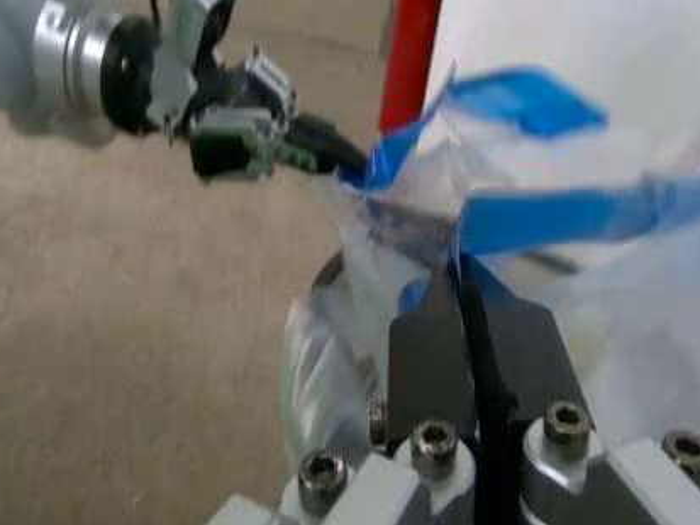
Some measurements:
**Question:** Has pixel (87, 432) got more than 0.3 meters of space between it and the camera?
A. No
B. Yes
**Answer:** B

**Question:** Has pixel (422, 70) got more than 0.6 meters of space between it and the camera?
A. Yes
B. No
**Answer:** A

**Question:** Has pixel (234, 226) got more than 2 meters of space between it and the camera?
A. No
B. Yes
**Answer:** A

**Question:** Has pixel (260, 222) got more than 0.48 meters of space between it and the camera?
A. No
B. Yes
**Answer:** B

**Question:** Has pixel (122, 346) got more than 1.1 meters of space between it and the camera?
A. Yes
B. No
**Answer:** B

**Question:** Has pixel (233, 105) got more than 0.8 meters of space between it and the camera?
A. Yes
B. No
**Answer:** B

